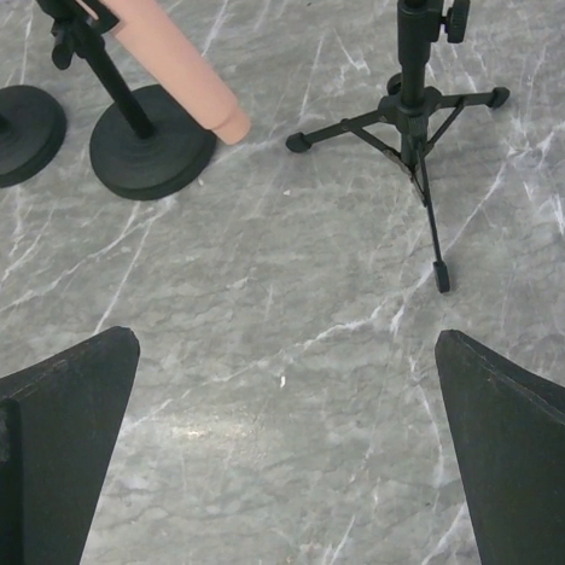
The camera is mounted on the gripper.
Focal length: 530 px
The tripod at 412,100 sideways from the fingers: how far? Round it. Estimate: 7 cm right.
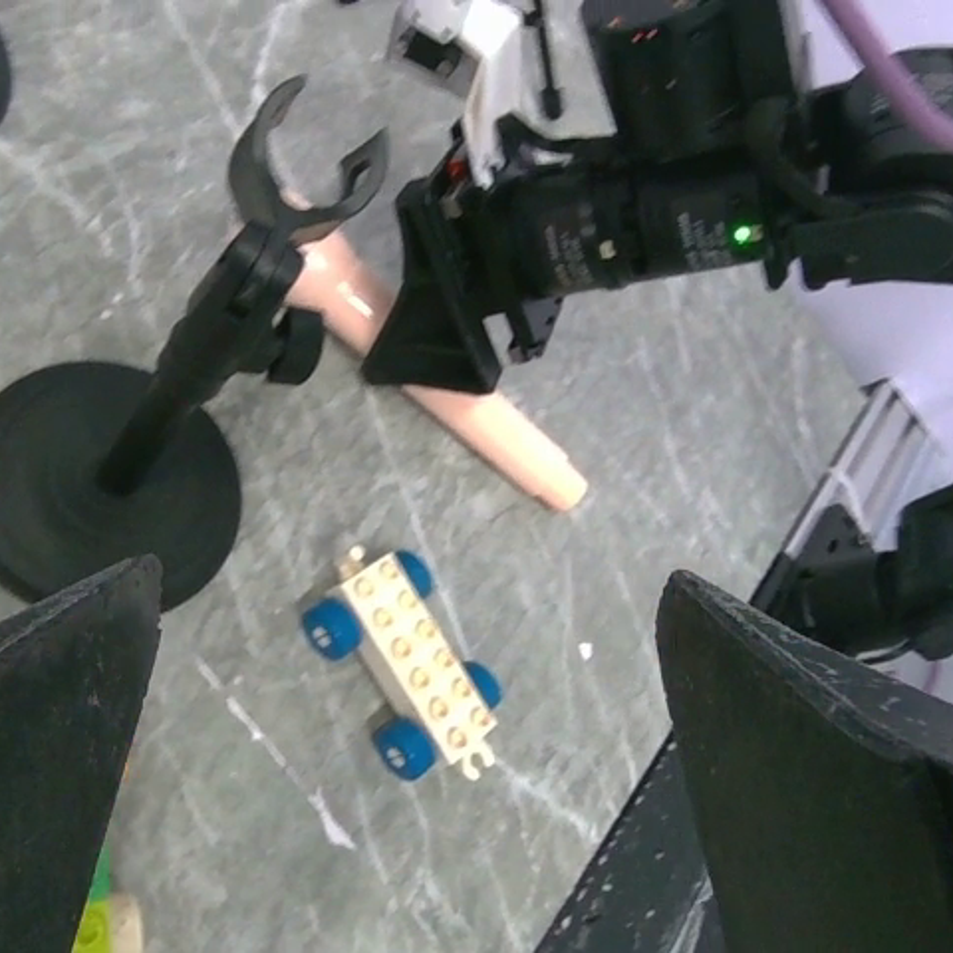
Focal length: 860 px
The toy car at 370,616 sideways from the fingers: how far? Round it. Estimate: 3 cm left.
